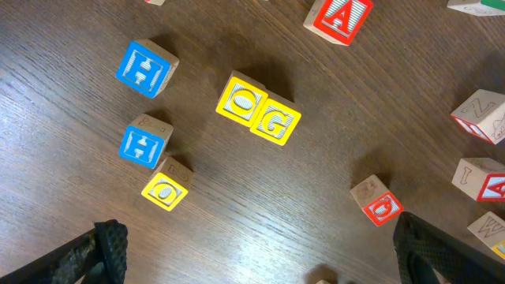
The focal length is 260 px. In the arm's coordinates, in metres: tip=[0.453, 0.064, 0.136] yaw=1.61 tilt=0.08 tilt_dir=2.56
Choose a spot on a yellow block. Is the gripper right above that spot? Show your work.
Yellow block: pixel (278, 119)
Spot straight below the gripper: (245, 128)
Offset right in the image: about 0.025 m
Offset up in the image: about 0.008 m
Image right, in the arm's axes = (cos(yaw), sin(yaw)) = (cos(1.61), sin(1.61)) = (-0.039, 0.999)
Image up, in the arm's axes = (-sin(yaw), cos(yaw)) = (-0.999, -0.039)
Move = offset right * image right + offset up * image up = 0.025 * (-0.039, 0.999) + 0.008 * (-0.999, -0.039) = (-0.009, 0.025) m
Goal = tip + move = (0.453, 0.064) + (-0.009, 0.025) = (0.444, 0.089) m
Length of the move = sqrt((-0.009)^2 + 0.025^2) = 0.027 m
Lined up (within 0.02 m)? 0.027 >= 0.02, so no
